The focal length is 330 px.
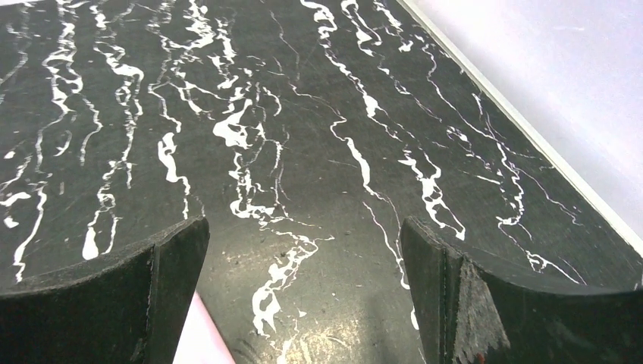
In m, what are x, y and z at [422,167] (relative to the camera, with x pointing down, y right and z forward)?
(-0.014, 0.079, 0.259)

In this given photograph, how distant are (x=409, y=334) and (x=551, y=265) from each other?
0.358 ft

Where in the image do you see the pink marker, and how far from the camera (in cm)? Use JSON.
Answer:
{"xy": [199, 334], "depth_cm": 17.6}

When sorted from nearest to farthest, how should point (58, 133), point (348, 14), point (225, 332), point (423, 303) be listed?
point (423, 303)
point (225, 332)
point (58, 133)
point (348, 14)

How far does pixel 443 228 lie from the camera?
0.23 metres

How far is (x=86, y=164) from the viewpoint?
254mm

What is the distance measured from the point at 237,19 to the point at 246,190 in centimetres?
24.0

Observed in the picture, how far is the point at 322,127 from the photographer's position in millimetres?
281

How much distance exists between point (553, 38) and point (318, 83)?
0.21 m

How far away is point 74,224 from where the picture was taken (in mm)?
225

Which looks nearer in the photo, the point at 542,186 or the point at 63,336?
the point at 63,336

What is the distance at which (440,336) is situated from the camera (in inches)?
4.04

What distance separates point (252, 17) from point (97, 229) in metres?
0.28

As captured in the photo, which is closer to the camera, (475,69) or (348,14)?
(475,69)

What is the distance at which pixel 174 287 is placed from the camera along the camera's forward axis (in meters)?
0.11

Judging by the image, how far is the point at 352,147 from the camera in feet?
0.88

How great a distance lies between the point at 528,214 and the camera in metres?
0.24

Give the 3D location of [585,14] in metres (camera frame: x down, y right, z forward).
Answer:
(-0.132, 0.204, 0.252)
